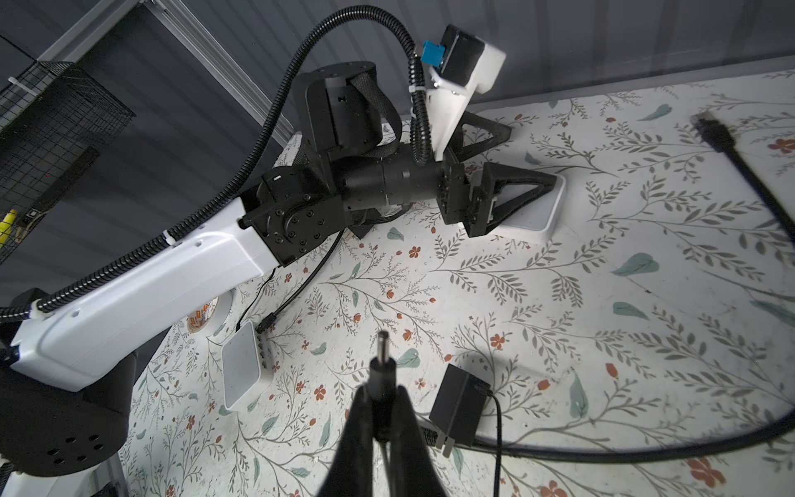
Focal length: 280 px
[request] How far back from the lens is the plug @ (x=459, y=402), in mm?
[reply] about 235 millimetres
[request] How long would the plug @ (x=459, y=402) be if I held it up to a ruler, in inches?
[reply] about 2.8 inches
